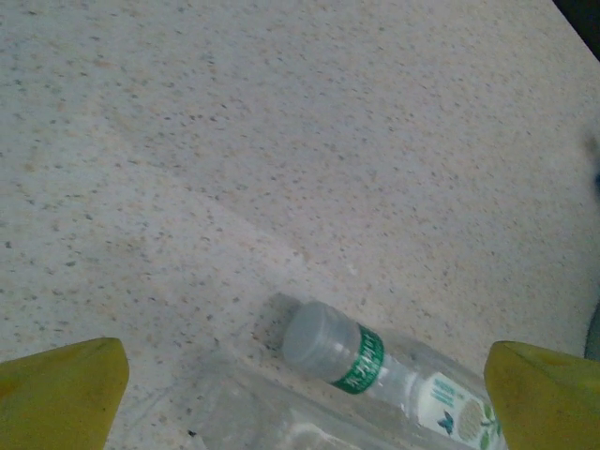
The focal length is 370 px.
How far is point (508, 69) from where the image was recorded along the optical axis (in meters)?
0.361

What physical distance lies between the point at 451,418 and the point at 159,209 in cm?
21.3

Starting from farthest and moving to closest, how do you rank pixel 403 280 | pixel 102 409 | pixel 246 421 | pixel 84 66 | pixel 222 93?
pixel 403 280
pixel 222 93
pixel 84 66
pixel 246 421
pixel 102 409

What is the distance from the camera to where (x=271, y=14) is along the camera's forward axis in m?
0.251

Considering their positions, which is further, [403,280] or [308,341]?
[403,280]

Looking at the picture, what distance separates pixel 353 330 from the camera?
0.689 feet

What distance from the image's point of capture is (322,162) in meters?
0.260

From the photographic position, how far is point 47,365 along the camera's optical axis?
74 millimetres

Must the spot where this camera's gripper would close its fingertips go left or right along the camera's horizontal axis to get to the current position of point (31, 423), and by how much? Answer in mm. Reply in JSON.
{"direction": "left", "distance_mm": 48}

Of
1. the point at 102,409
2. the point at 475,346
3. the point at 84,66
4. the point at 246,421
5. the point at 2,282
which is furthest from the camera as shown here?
the point at 475,346

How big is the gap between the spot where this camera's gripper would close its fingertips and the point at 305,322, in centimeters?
12.0

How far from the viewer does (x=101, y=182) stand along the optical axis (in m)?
0.198

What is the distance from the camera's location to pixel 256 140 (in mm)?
239

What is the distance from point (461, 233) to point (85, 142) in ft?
0.944

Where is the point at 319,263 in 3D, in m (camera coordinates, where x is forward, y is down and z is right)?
(0.253, 0.027, 0.013)

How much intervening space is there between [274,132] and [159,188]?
0.083 metres

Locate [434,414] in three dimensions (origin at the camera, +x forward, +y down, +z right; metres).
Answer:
(0.212, 0.111, 0.079)

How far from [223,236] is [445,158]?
0.204m

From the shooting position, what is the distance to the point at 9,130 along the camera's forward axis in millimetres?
182

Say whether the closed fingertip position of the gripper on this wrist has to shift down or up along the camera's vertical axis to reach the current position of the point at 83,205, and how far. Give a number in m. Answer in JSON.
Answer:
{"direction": "up", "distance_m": 0.044}

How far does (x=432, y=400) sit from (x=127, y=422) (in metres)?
0.171

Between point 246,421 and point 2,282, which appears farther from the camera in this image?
point 2,282

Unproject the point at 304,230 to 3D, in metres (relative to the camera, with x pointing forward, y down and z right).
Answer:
(0.250, 0.004, 0.003)

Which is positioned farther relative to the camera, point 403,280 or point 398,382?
point 403,280

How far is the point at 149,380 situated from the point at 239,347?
0.053 metres

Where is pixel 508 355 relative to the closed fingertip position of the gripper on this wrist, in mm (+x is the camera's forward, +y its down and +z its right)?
(-10, -4, 47)

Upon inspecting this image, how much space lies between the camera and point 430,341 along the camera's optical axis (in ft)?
0.956
